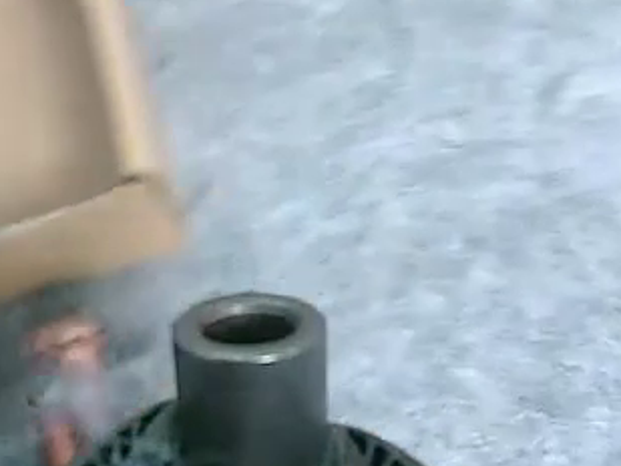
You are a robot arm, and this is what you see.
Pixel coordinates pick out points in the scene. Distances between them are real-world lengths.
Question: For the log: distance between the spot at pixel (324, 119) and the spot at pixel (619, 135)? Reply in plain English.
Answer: Somewhere around 0.073 m.

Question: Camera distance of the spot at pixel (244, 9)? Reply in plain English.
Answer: Roughly 0.241 m.

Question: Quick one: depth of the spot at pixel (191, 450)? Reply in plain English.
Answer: Somewhere near 0.112 m.

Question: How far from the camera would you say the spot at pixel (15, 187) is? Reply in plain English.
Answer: That's 0.230 m.

